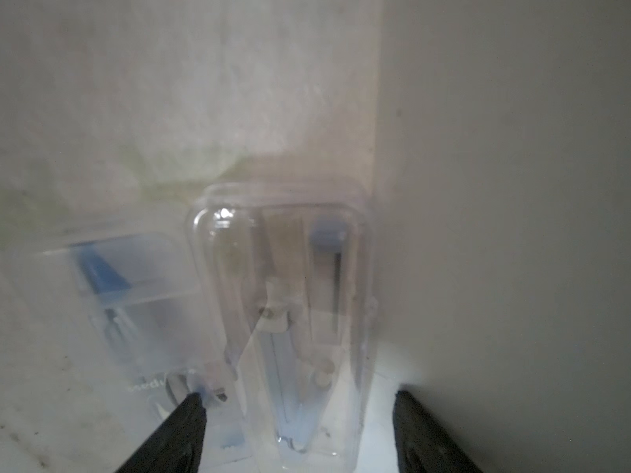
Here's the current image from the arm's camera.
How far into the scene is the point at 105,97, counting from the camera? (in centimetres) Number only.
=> 6.0
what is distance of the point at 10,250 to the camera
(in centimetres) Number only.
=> 7.0
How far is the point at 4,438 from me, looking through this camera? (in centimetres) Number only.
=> 9.5
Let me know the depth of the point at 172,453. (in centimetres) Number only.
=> 6.5
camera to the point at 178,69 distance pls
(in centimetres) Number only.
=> 6.0
